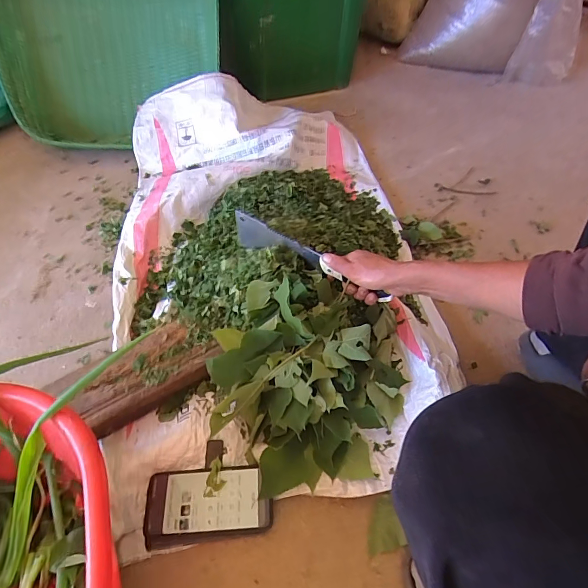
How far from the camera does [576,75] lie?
102.3cm

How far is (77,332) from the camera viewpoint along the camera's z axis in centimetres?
67.6

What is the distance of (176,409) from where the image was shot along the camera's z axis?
57.9 cm

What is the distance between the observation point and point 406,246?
74.8 cm

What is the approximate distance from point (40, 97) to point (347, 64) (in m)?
0.871

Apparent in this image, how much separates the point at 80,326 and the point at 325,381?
47.0cm

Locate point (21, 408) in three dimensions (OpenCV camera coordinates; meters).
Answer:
(-0.300, 0.126, 0.408)

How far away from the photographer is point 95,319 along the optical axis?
683mm

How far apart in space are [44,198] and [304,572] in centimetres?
92.7

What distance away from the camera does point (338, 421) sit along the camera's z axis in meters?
0.534

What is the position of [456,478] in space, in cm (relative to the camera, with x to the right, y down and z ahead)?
(7.8, 8.8, 17.7)

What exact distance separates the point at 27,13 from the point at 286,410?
1112 mm

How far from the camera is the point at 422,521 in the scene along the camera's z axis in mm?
185

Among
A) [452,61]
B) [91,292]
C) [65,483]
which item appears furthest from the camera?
[452,61]

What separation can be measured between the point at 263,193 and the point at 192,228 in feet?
0.568

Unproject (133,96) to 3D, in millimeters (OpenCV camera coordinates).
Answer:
(-444, -544, 1022)

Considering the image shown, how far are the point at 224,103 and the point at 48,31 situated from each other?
0.511 meters

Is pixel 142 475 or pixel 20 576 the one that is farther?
pixel 142 475

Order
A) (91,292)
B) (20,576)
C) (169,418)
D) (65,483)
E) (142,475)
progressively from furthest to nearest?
(91,292), (169,418), (142,475), (65,483), (20,576)

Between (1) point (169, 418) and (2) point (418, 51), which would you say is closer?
(1) point (169, 418)

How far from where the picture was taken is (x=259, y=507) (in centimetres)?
48.1

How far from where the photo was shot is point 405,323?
2.083ft
